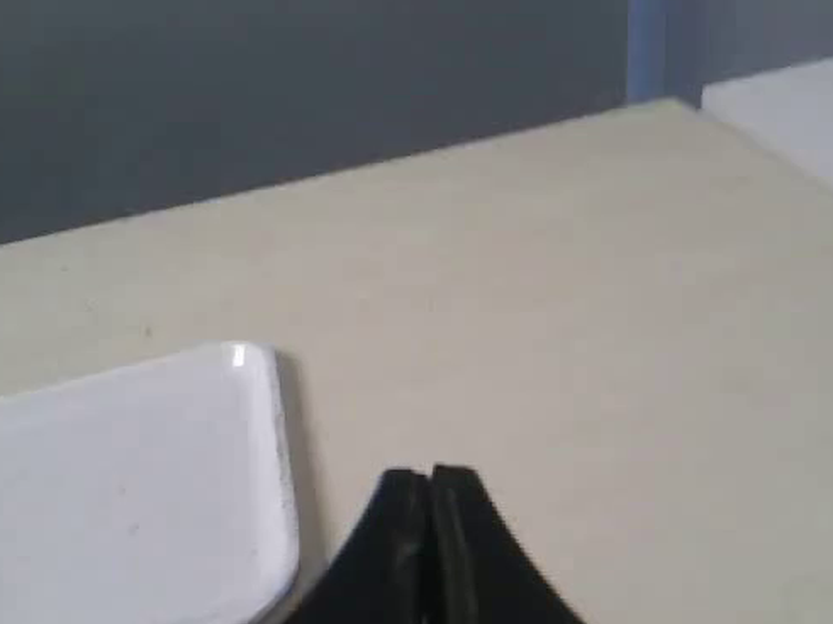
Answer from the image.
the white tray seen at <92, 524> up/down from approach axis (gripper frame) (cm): 15 down
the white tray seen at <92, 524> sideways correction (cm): 15 to the left
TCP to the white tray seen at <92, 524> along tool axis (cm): 22
